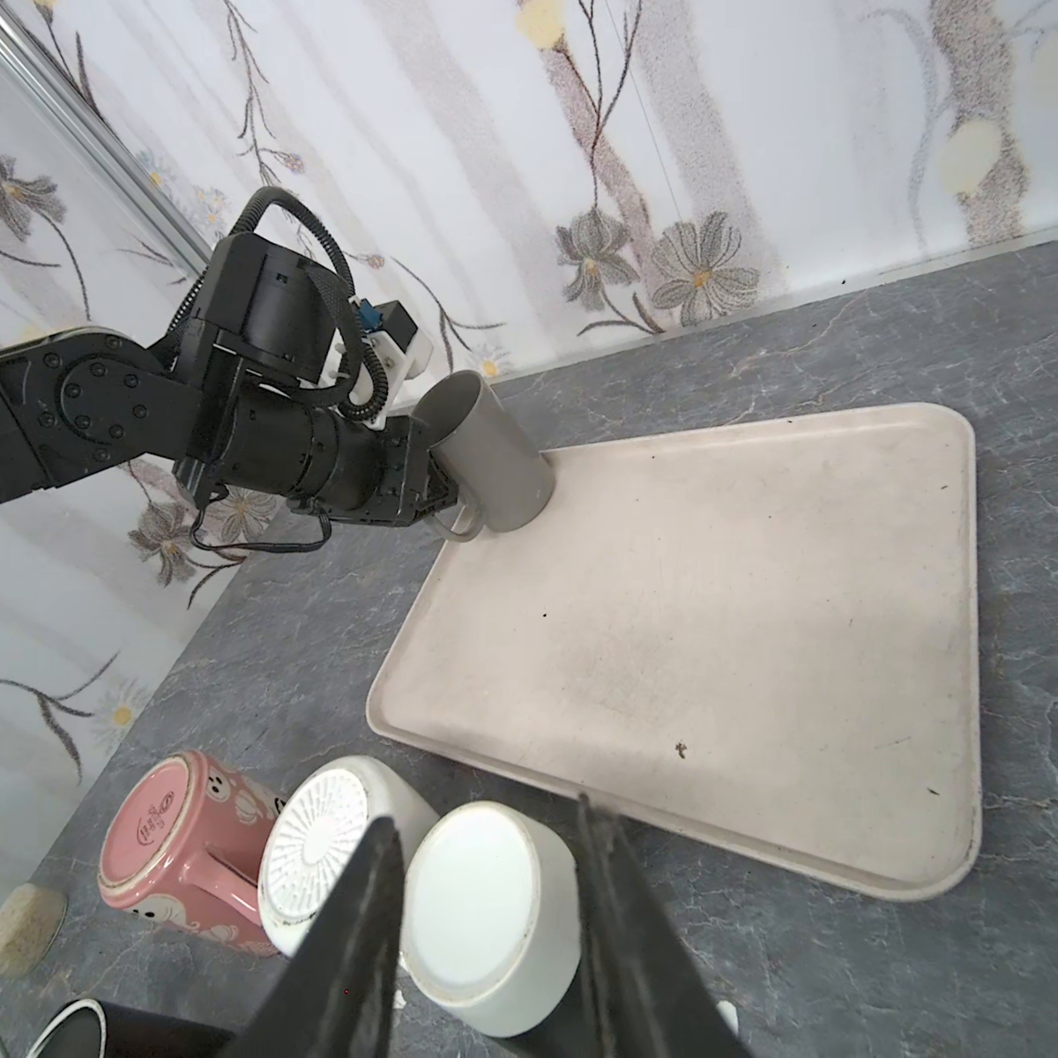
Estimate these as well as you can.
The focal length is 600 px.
Tell me if the beige tray would slide into a 61 cm opening without touching the sides.
[A] Yes
[B] No

A

How far would I have to move to get from the beige tray at (706, 651) to the white mug at (353, 791) in a straight line?
[A] 79.8 cm
[B] 21.5 cm
[C] 41.4 cm

B

